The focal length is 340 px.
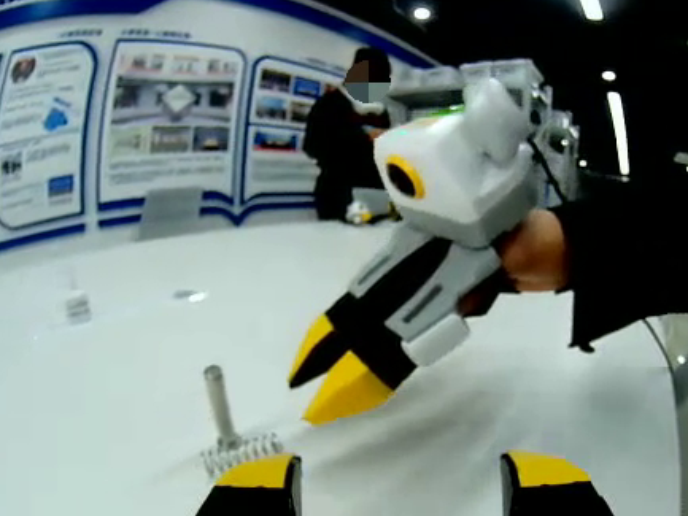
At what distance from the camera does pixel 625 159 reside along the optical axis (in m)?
3.050

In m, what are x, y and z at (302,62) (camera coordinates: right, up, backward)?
(-0.374, 1.544, -2.335)

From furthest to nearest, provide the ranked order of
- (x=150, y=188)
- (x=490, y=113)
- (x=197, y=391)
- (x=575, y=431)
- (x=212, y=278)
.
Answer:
1. (x=150, y=188)
2. (x=212, y=278)
3. (x=197, y=391)
4. (x=575, y=431)
5. (x=490, y=113)

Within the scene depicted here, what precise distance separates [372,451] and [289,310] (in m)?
0.254

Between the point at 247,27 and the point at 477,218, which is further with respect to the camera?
the point at 247,27

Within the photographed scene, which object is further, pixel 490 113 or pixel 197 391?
pixel 197 391

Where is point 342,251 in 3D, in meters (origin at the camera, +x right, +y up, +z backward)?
(-0.004, 0.015, -0.788)

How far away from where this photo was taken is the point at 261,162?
2345mm

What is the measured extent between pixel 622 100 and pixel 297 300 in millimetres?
4891

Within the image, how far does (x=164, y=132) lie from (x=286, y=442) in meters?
2.171

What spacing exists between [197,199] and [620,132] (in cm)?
467.8

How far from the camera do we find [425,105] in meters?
3.036

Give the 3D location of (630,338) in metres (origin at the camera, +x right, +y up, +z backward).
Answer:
(0.408, -0.106, -0.345)

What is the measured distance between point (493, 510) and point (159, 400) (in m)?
0.252

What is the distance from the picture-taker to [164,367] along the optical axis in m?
0.273

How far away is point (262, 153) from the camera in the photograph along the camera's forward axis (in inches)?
91.84

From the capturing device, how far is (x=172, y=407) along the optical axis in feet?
0.722

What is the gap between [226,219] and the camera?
7.419ft

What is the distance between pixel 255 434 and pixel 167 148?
2136 millimetres

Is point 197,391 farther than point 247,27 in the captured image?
No

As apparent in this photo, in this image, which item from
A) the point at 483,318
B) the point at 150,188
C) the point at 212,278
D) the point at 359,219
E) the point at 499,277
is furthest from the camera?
the point at 150,188

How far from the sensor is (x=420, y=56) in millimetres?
3149

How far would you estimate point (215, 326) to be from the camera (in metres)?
0.369
